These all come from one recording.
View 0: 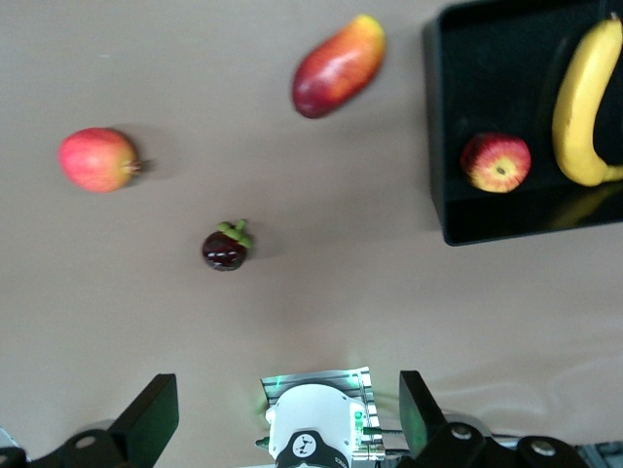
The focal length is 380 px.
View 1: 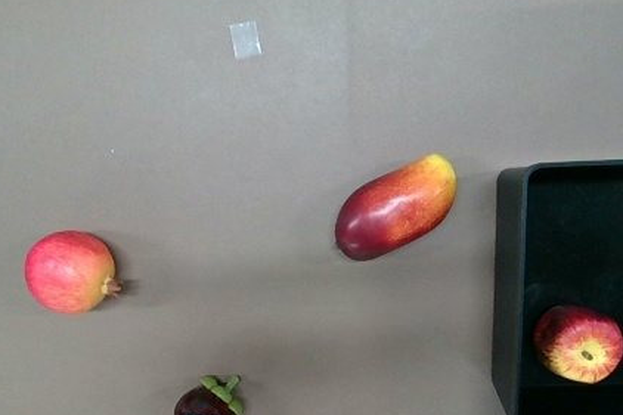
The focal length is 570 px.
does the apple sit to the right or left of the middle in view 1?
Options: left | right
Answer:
right
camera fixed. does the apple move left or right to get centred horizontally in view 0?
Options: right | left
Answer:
left
